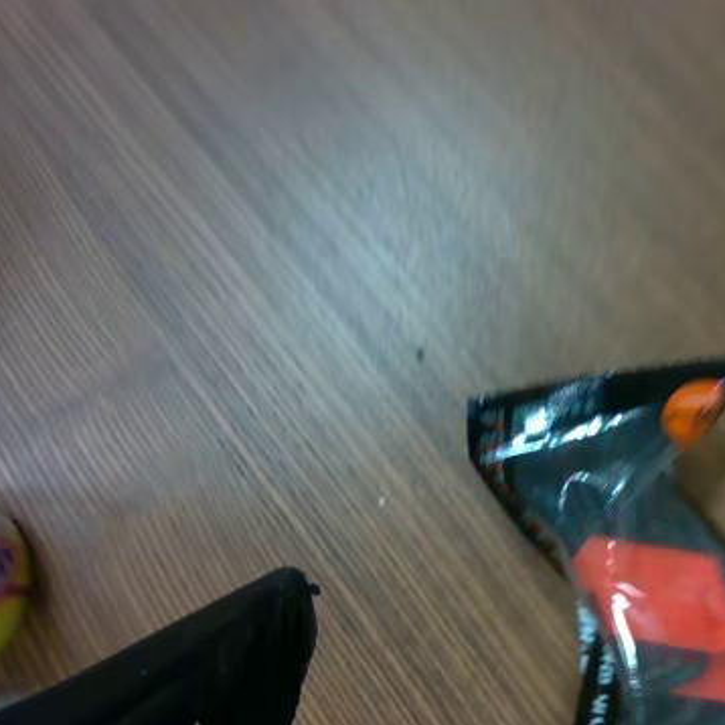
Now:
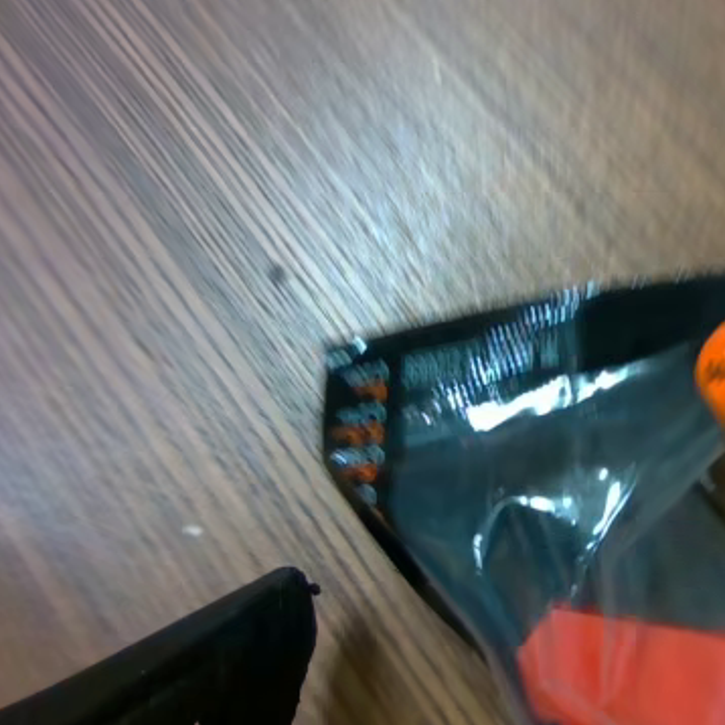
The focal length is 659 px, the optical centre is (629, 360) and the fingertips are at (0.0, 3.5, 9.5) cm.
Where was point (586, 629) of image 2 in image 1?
[608, 542]
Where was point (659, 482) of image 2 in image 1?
[644, 471]
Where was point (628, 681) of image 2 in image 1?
[631, 568]
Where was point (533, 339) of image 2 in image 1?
[580, 398]
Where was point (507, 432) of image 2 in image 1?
[569, 445]
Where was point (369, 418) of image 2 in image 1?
[495, 438]
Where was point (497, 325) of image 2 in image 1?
[561, 391]
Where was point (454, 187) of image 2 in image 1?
[523, 301]
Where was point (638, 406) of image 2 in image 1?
[634, 433]
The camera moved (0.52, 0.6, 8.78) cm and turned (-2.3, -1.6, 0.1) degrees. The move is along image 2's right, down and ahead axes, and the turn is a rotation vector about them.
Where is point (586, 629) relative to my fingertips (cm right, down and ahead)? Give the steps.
In image 1: (608, 542)
Lens distortion: small
With the camera's turn undone = (608, 542) rotated by (2.3, 1.6, -0.1) degrees = (627, 514)
Shift in y = 514 - 629 = -115 px
Pixels from centre = 514 - 360 = 154 px
Depth = (focal length * move down - pixels from centre * move ahead) / shift = (659 * 0.6 - 154 * 8.78) / (-115) = (395.4 - 1352.12) / (-115) = -956.72 / (-115) = 8.3 cm
Right of the camera = (x - centre x) * depth / focal length = (586 - 629) * 8.3 / 659 = -0.5 cm
Down from the camera = (y - centre y) * depth / focal length = (629 - 360) * 8.3 / 659 = 3.4 cm
Offset = (right, down, depth) - fingertips = (-0.5, 3.4, 8.3) - (0.0, 3.5, 9.5) = (-0.5, -0.1, -1.2) cm
Between the fingers? yes
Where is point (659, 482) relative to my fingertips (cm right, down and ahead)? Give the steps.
In image 1: (644, 471)
Lens distortion: small
With the camera's turn undone = (644, 471) rotated by (2.3, 1.6, -0.1) degrees = (662, 444)
Shift in y = 444 - 482 = -38 px
Pixels from centre = 444 - 360 = 84 px
Depth = (focal length * move down - pixels from centre * move ahead) / shift = (659 * 0.6 - 84 * 8.78) / (-38) = (395.4 - 737.52) / (-38) = -342.12 / (-38) = 9.0 cm
Right of the camera = (x - centre x) * depth / focal length = (659 - 629) * 9.0 / 659 = 0.4 cm
Down from the camera = (y - centre y) * depth / focal length = (482 - 360) * 9.0 / 659 = 1.7 cm
Offset = (right, down, depth) - fingertips = (0.4, 1.7, 9.0) - (0.0, 3.5, 9.5) = (0.4, -1.8, -0.5) cm
Between the fingers? no
